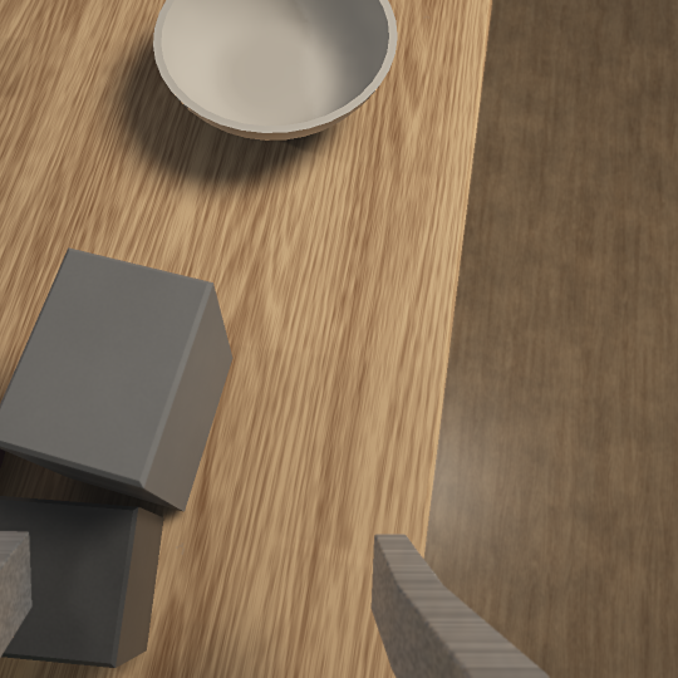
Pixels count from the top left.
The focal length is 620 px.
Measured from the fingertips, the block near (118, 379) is 5 centimetres away.
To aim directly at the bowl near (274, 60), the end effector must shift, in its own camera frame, up.
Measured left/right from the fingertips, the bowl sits 2 centimetres right.
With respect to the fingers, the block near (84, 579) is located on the left.
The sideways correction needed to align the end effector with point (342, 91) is 5 centimetres right.
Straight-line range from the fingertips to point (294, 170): 16 centimetres.
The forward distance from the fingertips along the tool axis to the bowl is 13 centimetres.
